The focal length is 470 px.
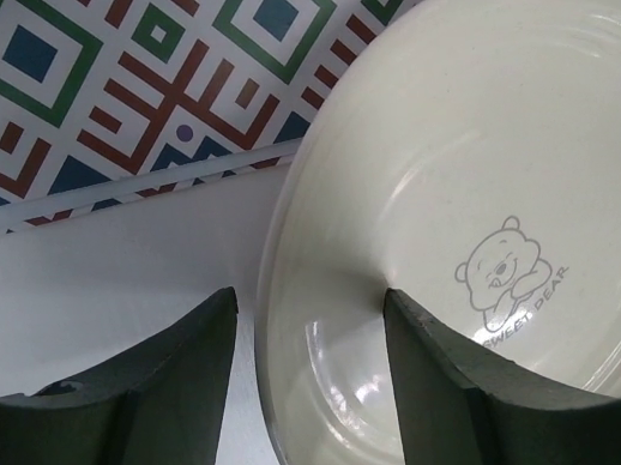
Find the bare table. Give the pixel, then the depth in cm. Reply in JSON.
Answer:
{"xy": [73, 275], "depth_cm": 13.8}

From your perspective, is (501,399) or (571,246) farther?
(571,246)

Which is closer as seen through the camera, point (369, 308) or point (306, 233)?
point (306, 233)

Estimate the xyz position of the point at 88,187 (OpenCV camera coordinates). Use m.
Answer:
(-0.061, -0.012, 0.130)

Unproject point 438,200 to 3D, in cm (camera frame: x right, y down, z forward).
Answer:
(4.2, -1.0, 15.4)

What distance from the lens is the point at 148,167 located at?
5.20 inches

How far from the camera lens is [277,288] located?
0.453 feet

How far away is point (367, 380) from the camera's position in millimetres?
165

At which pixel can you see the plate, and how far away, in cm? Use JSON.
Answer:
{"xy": [492, 189], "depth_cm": 15.8}

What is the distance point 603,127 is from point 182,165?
0.14 meters

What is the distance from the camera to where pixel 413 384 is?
0.346 feet

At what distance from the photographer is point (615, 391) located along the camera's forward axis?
202 mm

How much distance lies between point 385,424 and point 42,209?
0.13 metres

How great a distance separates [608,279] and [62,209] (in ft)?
0.66

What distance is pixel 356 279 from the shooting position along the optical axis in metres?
0.15

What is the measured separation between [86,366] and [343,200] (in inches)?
3.86

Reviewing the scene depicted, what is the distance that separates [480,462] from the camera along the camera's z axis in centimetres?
6.2

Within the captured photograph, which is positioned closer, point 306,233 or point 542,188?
point 306,233

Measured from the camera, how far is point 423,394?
9.5 cm
